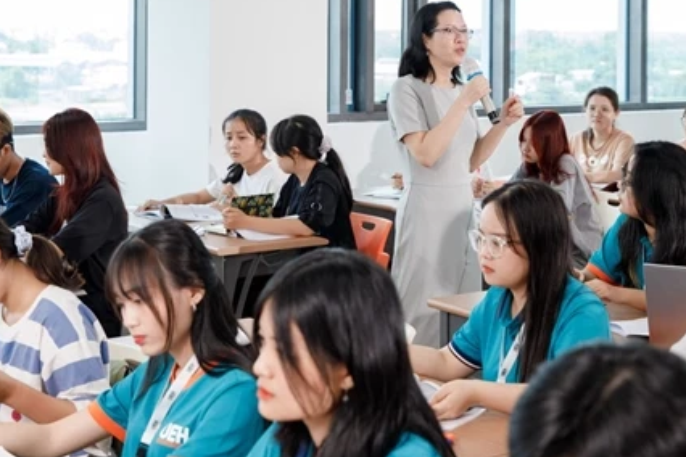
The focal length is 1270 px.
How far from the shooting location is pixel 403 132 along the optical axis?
444 cm

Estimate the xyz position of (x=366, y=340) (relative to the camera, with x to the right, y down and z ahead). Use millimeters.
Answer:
(30, 145, 1652)

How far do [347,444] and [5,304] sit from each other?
133 cm

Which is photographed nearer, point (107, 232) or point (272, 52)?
point (107, 232)

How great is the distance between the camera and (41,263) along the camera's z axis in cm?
283

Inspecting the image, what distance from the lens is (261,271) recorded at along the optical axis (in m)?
5.06

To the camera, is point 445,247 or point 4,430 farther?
point 445,247

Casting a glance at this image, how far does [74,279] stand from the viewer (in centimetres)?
332

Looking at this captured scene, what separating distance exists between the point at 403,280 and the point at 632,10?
5.23 metres

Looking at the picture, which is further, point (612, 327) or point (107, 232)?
point (107, 232)

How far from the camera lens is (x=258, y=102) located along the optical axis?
672cm

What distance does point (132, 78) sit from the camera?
7237 millimetres

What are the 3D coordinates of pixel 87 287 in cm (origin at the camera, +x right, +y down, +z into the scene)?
(-84, 19, 424)

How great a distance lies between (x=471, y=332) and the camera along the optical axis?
283cm

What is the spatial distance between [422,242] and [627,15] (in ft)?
17.0

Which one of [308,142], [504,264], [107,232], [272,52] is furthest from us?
[272,52]

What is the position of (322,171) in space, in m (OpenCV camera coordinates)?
(-0.08, -0.23, 5.11)

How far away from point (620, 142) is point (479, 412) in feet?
16.2

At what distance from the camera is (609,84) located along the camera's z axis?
30.0 feet

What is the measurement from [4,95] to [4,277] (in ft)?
14.3

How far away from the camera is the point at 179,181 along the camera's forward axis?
6.91 m

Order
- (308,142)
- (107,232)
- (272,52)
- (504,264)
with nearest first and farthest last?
(504,264) < (107,232) < (308,142) < (272,52)

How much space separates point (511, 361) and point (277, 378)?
1066mm
